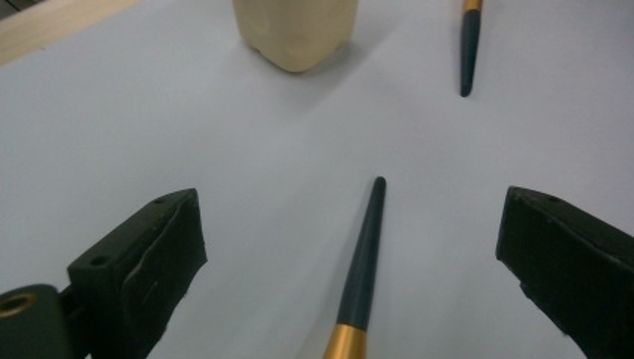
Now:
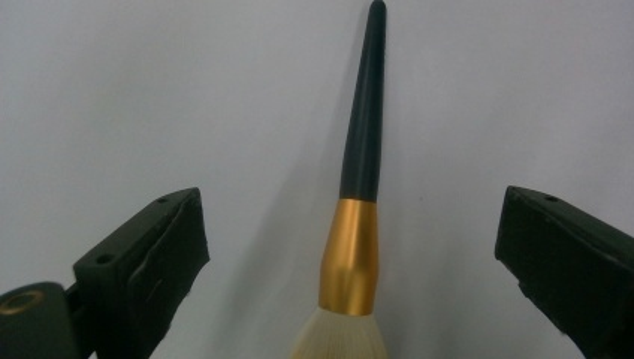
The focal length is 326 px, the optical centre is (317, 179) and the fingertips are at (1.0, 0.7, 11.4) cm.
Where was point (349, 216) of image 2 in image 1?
[342, 340]
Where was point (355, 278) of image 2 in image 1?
out of view
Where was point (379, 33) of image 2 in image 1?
[379, 199]
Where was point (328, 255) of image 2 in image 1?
out of view
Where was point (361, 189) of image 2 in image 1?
[355, 316]
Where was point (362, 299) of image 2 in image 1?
out of view
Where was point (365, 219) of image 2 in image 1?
[356, 345]
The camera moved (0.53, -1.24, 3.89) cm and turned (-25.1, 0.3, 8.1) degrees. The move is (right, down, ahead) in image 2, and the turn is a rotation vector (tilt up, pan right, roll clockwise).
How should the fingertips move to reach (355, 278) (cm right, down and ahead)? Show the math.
Match in image 1: out of view, so can't triangulate
Estimated depth ≈ 12.8 cm
Right of the camera = (x - centre x) * depth / focal length = (355 - 317) * 12.8 / 326 = 1.5 cm
Down from the camera = (y - centre y) * depth / focal length = (278 - 179) * 12.8 / 326 = 3.9 cm
Offset = (right, down, depth) - fingertips = (1.5, 3.9, 12.8) - (1.0, 0.7, 11.4) = (0.5, 3.2, 1.4) cm
Between the fingers? no
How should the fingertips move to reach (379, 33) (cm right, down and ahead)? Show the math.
Match in image 1: (379, 199)
Lens distortion: small
Corrected for the turn = (379, 199) rotated by (25.1, -0.3, -8.1) degrees = (374, 41)
Parallax in y = 41 - 33 = 8 px, too small to triangulate
Estimated depth ≈ 15.6 cm
Right of the camera = (x - centre x) * depth / focal length = (379 - 317) * 15.6 / 326 = 3.0 cm
Down from the camera = (y - centre y) * depth / focal length = (33 - 179) * 15.6 / 326 = -7.0 cm
Offset = (right, down, depth) - fingertips = (3.0, -7.0, 15.6) - (1.0, 0.7, 11.4) = (2.0, -7.7, 4.2) cm
Between the fingers? no
